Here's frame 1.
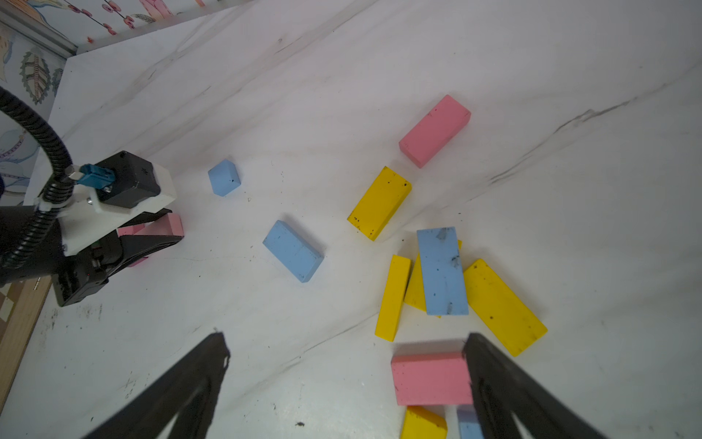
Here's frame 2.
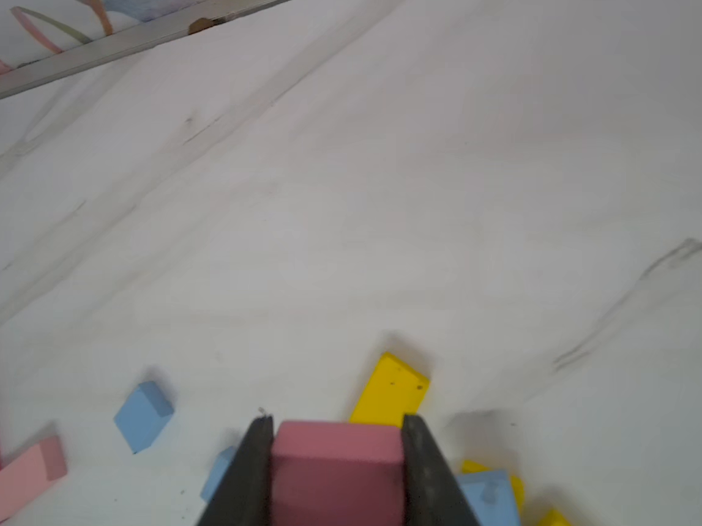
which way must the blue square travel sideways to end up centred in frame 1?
right
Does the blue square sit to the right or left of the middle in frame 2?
left
